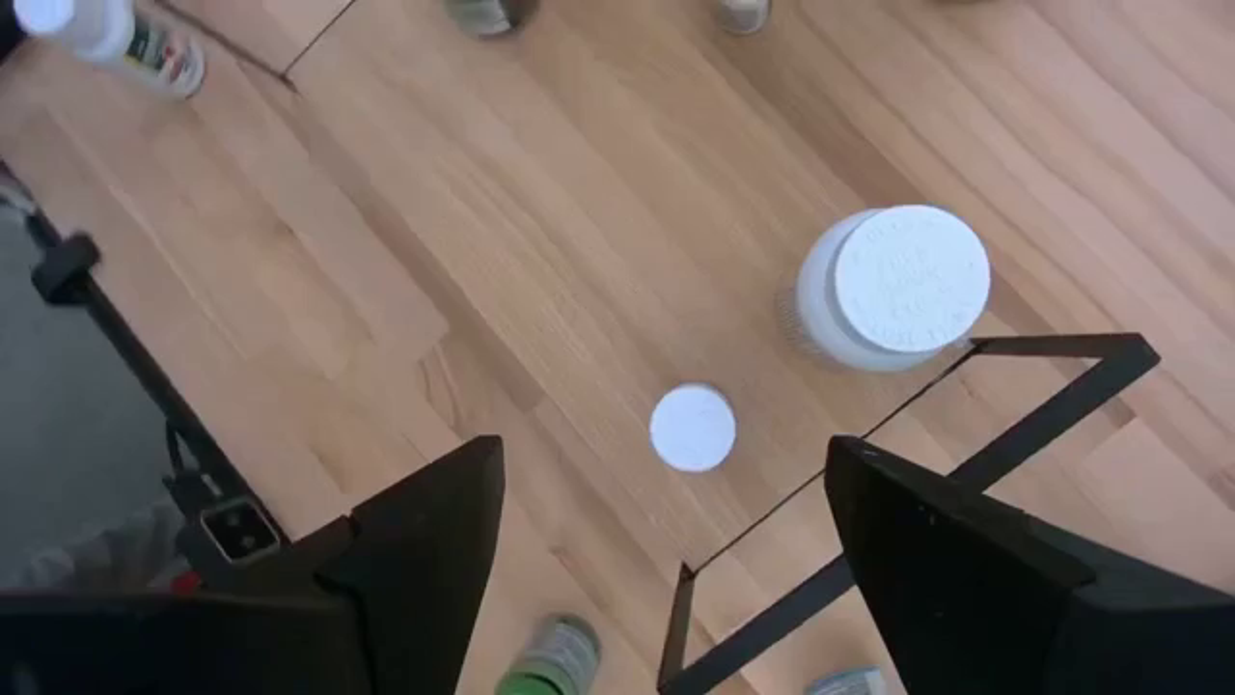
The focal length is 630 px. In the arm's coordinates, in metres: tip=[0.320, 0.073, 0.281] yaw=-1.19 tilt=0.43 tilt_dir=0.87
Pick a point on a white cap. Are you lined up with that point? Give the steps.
White cap: at (691, 427)
Spot straight below the gripper: (721, 403)
Offset right in the image: about -0.013 m
Offset up in the image: about -0.012 m
Image right, in the arm's axes = (cos(yaw), sin(yaw)) = (cos(-1.19), sin(-1.19)) = (0.372, -0.928)
Image up, in the arm's axes = (-sin(yaw), cos(yaw)) = (0.928, 0.372)
Move = offset right * image right + offset up * image up = -0.013 * (0.372, -0.928) + (-0.012) * (0.928, 0.372) = (-0.016, 0.008) m
Target = tip + move = (0.320, 0.073) + (-0.016, 0.008) = (0.304, 0.081) m
Length of the move = sqrt((-0.016)^2 + 0.008^2) = 0.018 m
Lined up (within 0.02 m)? 0.018 < 0.02, so yes
